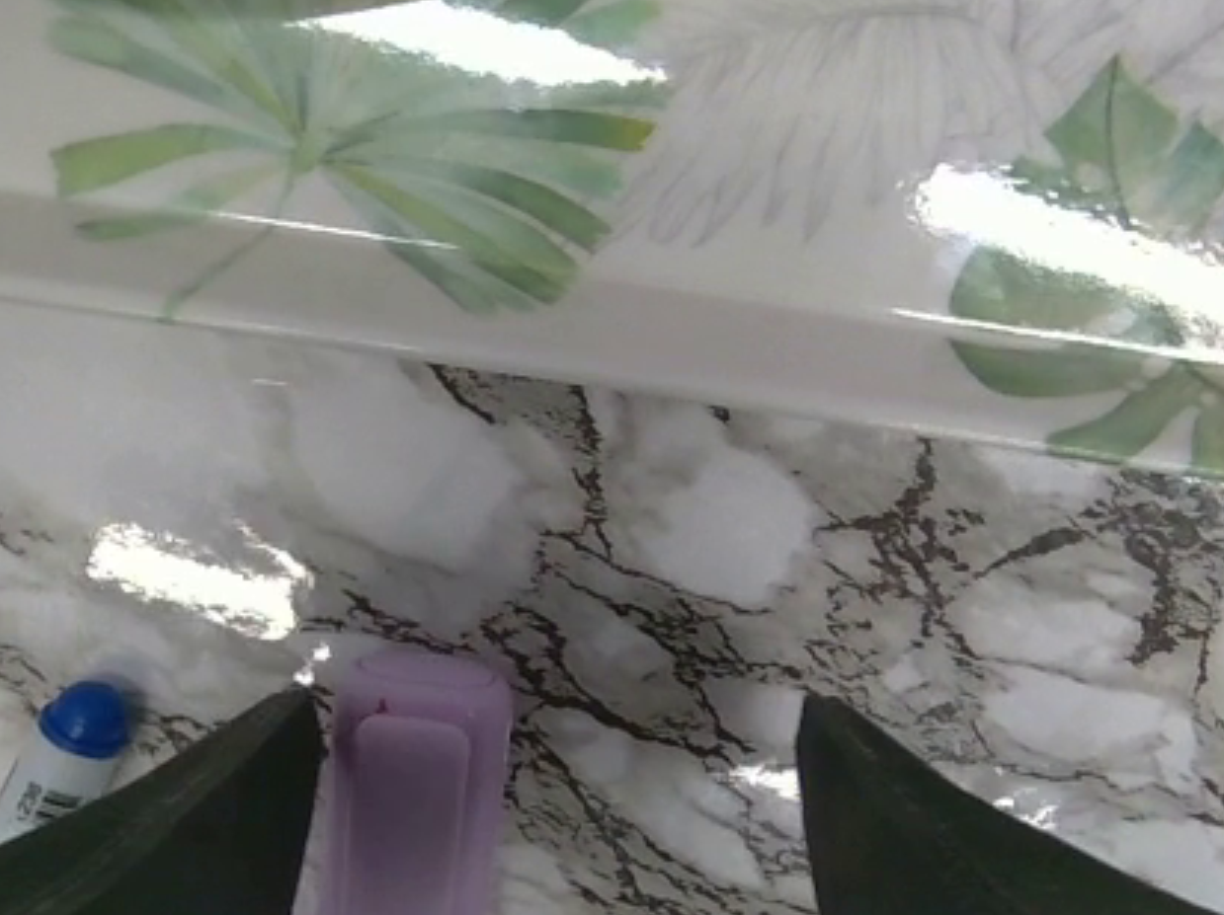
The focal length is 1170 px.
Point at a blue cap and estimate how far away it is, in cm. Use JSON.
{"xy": [87, 718], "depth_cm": 15.2}
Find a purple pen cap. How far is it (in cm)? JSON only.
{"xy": [425, 724], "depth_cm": 15.1}
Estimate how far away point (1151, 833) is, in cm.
17.2
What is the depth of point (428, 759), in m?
0.151
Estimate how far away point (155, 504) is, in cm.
15.4
